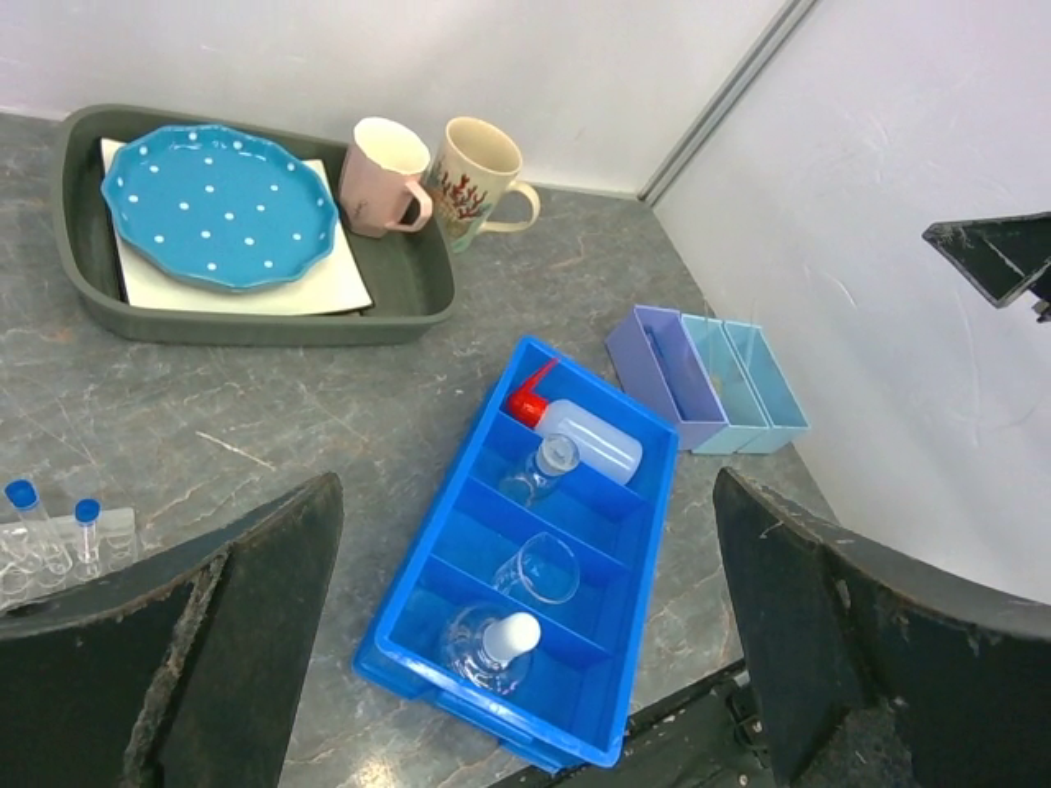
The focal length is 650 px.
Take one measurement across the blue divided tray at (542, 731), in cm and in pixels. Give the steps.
Actual span ≈ 20.1 cm
Edges: (433, 500), (645, 608)
Span in the image = √((645 − 433)² + (608 − 500)²) = 238 px
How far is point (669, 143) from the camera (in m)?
1.064
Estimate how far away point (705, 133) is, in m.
1.037
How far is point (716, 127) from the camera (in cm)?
102.6
